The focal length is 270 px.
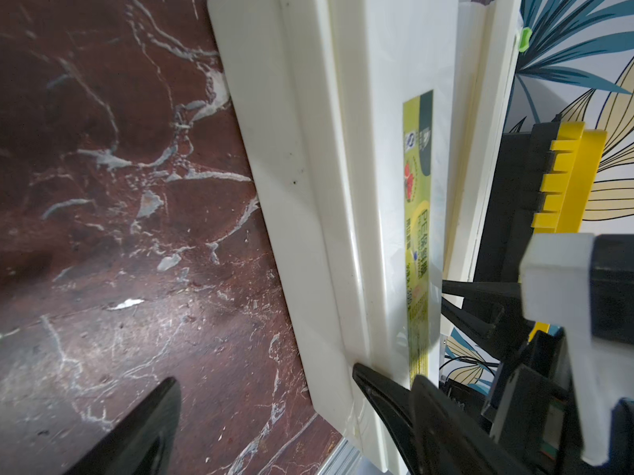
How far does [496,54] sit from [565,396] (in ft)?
0.848

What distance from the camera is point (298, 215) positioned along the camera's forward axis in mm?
156

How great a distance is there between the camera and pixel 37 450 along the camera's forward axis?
11.0 centimetres

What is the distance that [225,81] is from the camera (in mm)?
148

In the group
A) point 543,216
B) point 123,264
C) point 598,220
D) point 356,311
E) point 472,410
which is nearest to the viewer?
point 123,264

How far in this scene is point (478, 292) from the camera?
0.702 ft

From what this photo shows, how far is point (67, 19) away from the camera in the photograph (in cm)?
9.4

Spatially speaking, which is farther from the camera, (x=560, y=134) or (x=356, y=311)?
(x=560, y=134)

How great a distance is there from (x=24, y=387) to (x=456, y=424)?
16.5 cm

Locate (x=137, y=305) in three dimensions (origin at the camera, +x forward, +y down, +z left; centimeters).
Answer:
(13.3, 3.4, 9.5)

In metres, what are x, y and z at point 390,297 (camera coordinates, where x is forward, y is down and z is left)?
(0.147, 0.030, -0.038)

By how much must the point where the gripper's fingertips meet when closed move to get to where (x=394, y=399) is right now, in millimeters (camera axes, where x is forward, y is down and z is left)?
(57, 34, -51)

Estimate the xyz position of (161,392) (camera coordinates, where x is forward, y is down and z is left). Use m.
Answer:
(0.081, 0.046, 0.050)

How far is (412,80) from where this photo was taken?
0.116m

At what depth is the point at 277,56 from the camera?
116 millimetres

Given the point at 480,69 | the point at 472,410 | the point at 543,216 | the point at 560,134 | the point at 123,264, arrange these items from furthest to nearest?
the point at 543,216
the point at 560,134
the point at 480,69
the point at 472,410
the point at 123,264

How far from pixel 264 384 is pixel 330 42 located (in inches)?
9.04

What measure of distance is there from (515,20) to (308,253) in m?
0.285

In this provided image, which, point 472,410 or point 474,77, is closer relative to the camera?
point 472,410

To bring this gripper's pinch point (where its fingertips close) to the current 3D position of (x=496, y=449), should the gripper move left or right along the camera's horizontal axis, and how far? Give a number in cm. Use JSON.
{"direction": "right", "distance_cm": 5.1}

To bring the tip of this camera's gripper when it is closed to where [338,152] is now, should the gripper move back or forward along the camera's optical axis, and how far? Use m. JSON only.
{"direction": "forward", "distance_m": 0.021}

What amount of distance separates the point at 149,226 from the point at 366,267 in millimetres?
114

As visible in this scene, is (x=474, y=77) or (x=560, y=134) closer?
(x=474, y=77)

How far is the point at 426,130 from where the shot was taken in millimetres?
134

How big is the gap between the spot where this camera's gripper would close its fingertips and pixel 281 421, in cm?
19.9

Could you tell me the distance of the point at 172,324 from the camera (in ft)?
0.493

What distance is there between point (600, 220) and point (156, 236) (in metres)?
0.722
